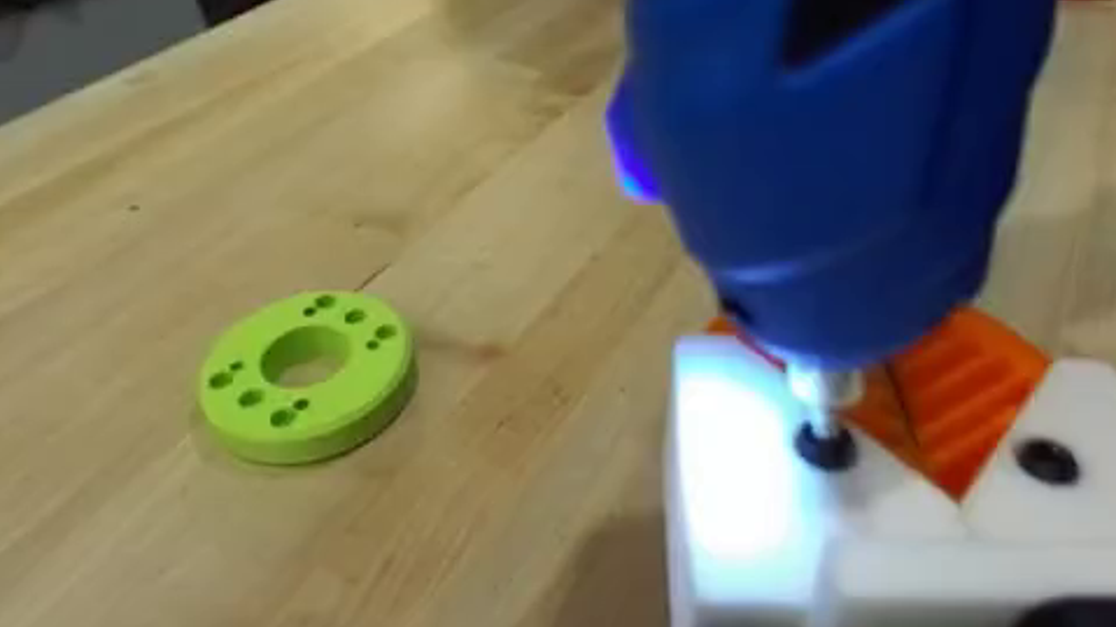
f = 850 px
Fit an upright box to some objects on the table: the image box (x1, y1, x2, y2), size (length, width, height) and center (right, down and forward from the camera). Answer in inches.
green round disc: [198, 291, 417, 464]; [3.3, 3.3, 0.8]; [-4.2, 1.2, 15.2] in

